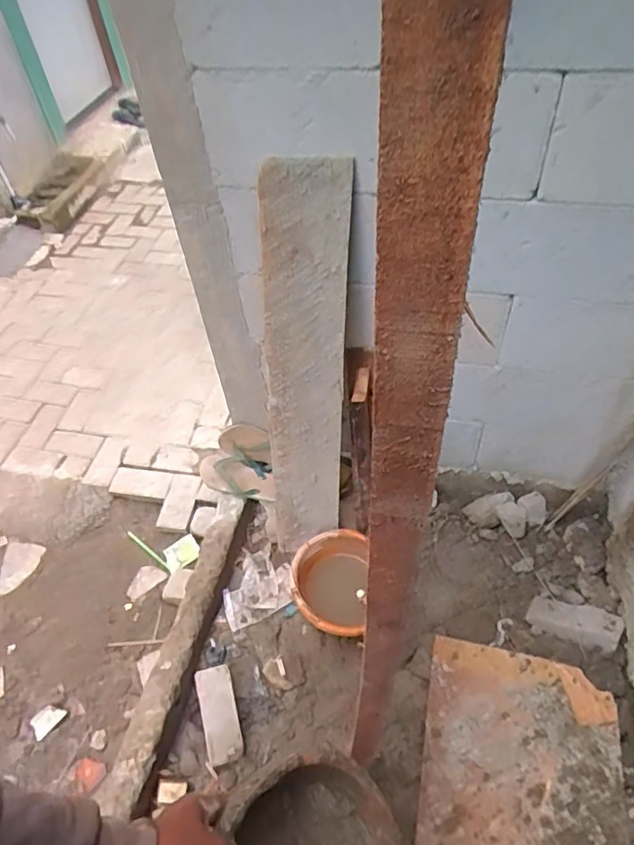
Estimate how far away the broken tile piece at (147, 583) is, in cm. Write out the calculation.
Edge pixels: (126, 596), (162, 570)
True size ≈ 14.1 cm
Apparent size = √((162 - 126)² + (596 - 570)²) = 44 px
Focal length ≈ 560 px
Depth = focal length · true size / apparent size = 560 · 14.1 / 44 = 179.5 cm
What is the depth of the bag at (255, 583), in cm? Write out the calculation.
Edge pixels: (247, 551), (247, 627)
True size ≈ 20.8 cm
Apparent size = 627 - 551 = 76 px
Depth = focal length · true size / apparent size = 560 · 20.8 / 76 = 153.3 cm
